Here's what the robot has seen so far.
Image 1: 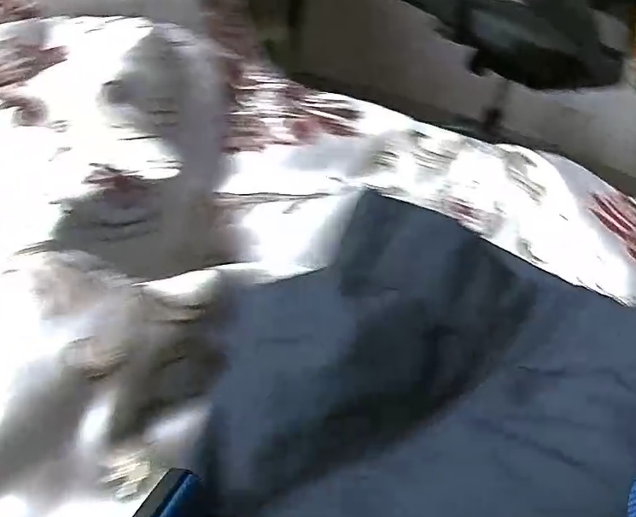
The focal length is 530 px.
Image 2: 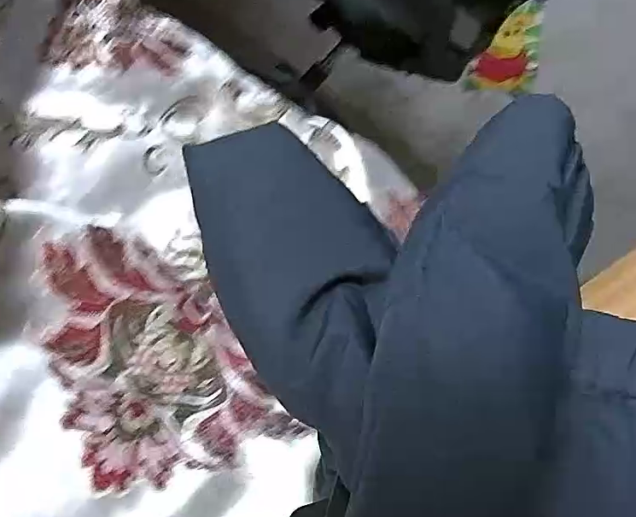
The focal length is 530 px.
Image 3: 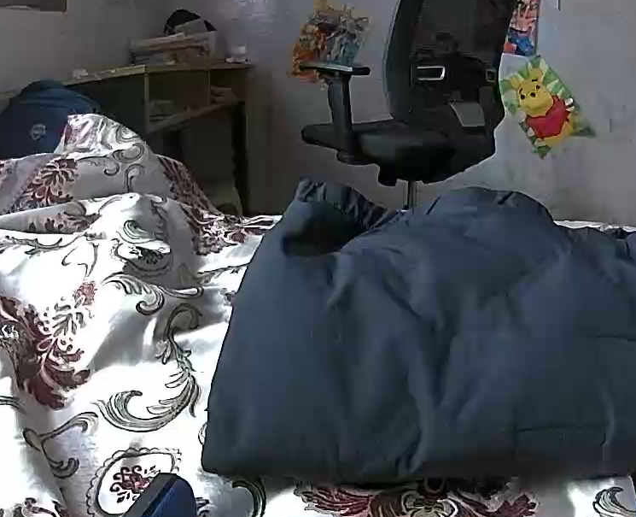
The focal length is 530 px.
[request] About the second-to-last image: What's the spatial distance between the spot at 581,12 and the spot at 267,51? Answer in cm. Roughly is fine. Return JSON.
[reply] {"estimate_cm": 115}
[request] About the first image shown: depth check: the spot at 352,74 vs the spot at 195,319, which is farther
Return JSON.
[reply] {"estimate": "spot at 352,74"}
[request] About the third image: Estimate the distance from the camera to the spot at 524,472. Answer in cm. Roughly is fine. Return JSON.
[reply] {"estimate_cm": 30}
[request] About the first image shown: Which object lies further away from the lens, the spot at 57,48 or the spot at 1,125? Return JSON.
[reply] {"estimate": "spot at 57,48"}
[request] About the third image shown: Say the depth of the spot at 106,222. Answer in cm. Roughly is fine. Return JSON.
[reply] {"estimate_cm": 61}
